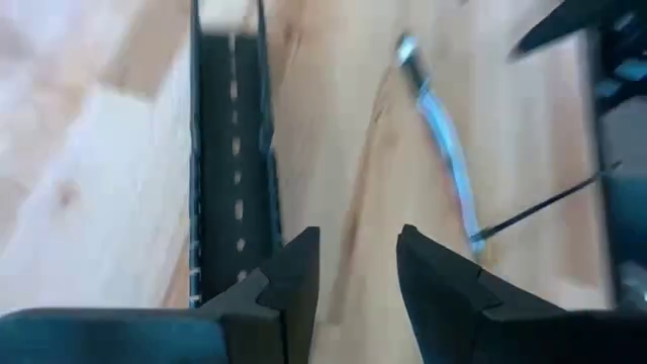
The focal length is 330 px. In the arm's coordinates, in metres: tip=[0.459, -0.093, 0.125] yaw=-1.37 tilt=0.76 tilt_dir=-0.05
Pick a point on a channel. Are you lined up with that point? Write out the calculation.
Channel: pixel (232, 161)
Going straight down, the gripper lands at: (298, 280)
Gap right in the image: about -0.054 m
Gap up in the image: about 0.085 m
Image right, in the arm's axes = (cos(yaw), sin(yaw)) = (cos(-1.37), sin(-1.37)) = (0.199, -0.980)
Image up, in the arm's axes = (-sin(yaw), cos(yaw)) = (0.980, 0.199)
Move = gap right * image right + gap up * image up = -0.054 * (0.199, -0.980) + 0.085 * (0.980, 0.199) = (0.073, 0.070) m
Goal = tip + move = (0.459, -0.093) + (0.073, 0.070) = (0.532, -0.023) m
Length of the move = sqrt(0.073^2 + 0.070^2) = 0.101 m
Lined up (within 0.02 m)? 0.101 >= 0.02, so no
